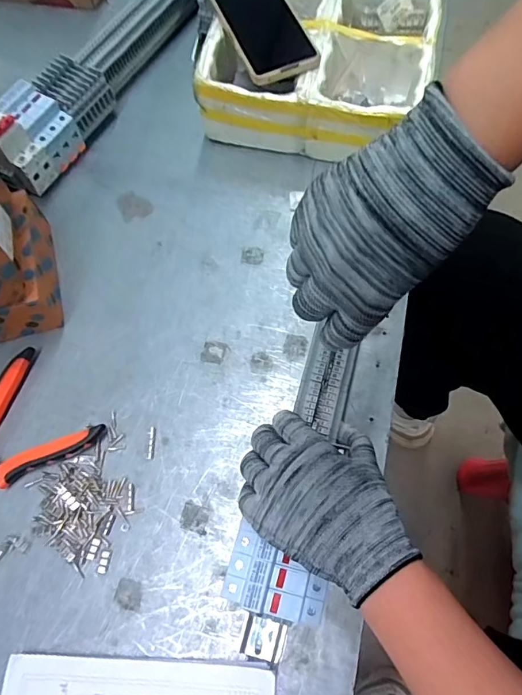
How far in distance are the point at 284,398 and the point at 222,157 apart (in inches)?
12.36

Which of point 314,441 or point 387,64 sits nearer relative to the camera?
point 314,441

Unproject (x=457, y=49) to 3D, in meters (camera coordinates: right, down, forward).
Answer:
(0.528, -0.782, 1.254)

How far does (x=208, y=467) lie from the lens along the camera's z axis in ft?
1.358

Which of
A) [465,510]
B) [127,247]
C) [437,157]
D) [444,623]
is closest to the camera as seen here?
[437,157]

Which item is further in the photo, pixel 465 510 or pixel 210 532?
pixel 465 510

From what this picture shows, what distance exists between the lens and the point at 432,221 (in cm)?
22.9

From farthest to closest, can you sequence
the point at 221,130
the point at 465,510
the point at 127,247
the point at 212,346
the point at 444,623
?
1. the point at 465,510
2. the point at 221,130
3. the point at 127,247
4. the point at 212,346
5. the point at 444,623

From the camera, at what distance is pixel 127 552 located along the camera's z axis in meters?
0.387

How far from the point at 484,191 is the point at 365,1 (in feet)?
1.502

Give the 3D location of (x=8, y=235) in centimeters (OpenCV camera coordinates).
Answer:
(-23.3, -10.1, 44.4)

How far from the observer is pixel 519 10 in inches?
8.65

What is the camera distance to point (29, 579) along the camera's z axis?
38.1 cm

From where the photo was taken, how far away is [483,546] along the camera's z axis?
29.38 inches

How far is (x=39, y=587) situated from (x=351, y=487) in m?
0.282

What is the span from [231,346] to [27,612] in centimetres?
29.4

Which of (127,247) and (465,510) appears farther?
(465,510)

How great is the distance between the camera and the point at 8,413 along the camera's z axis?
1.467ft

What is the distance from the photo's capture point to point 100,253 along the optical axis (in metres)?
0.516

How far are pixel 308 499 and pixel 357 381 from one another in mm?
162

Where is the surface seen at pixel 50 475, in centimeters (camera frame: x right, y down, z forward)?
(-19.3, 12.1, 41.8)

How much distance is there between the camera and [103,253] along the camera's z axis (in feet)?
1.692

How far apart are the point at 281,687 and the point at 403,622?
13.7cm
